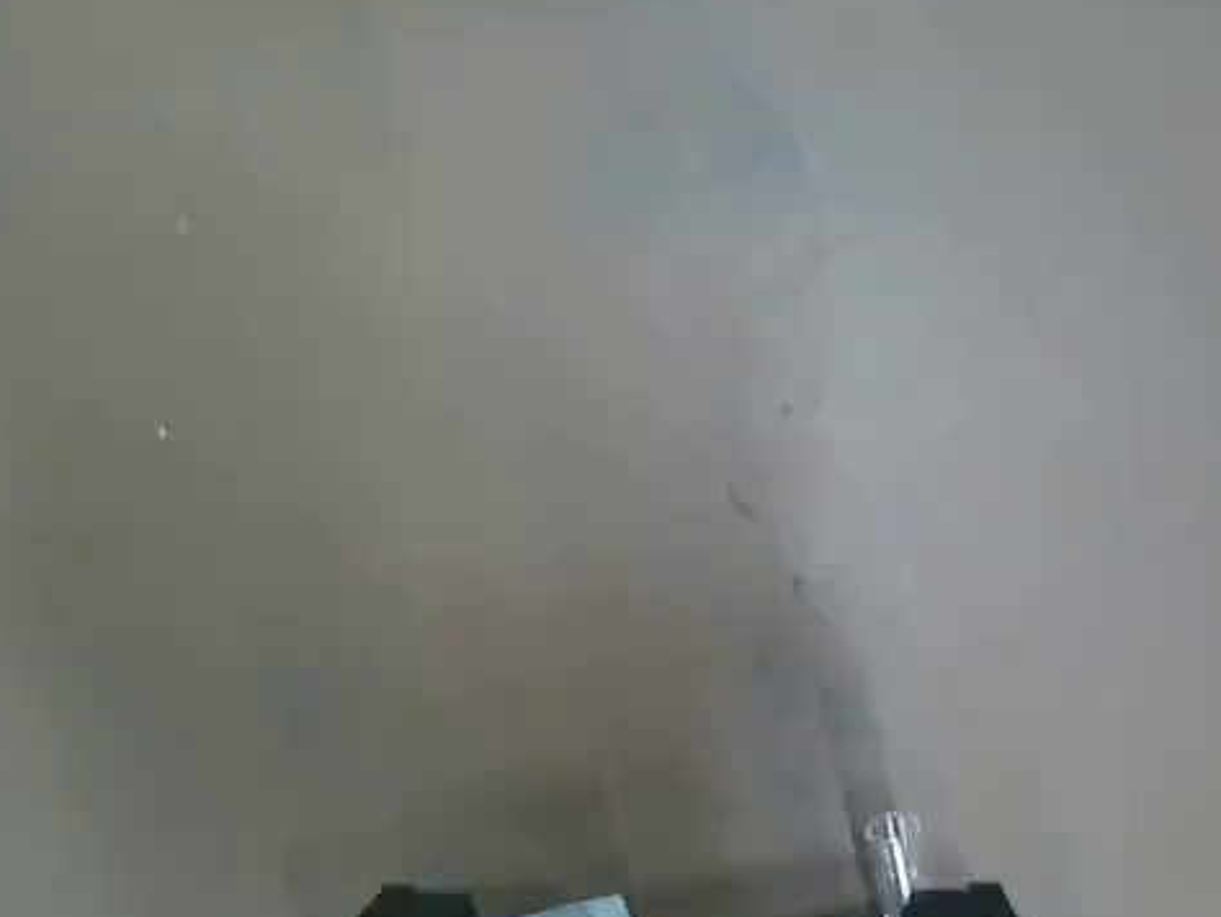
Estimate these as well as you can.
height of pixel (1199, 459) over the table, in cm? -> It's 0.0 centimeters up.
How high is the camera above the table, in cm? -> The camera is at 35.9 centimeters.
